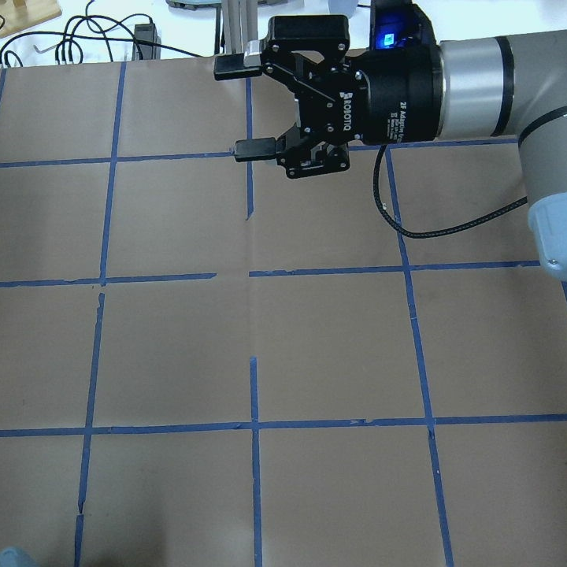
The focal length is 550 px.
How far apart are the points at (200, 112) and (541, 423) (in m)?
0.763
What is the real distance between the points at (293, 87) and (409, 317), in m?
0.510
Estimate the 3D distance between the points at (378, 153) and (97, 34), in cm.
67.9
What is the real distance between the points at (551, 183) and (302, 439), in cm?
50.4
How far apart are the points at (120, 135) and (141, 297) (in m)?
0.329
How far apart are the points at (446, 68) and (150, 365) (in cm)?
58.4
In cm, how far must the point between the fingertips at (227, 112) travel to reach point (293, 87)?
7.0
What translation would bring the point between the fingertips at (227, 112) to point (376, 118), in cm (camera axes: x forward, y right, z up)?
-4.8, 11.6, -2.0
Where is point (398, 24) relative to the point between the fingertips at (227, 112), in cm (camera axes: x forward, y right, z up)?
-0.7, 14.5, 7.2
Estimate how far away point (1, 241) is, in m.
0.936
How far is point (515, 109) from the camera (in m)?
0.410
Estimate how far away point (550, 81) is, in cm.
39.7
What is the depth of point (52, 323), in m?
0.867
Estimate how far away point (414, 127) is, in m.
0.428
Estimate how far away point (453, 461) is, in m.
0.750
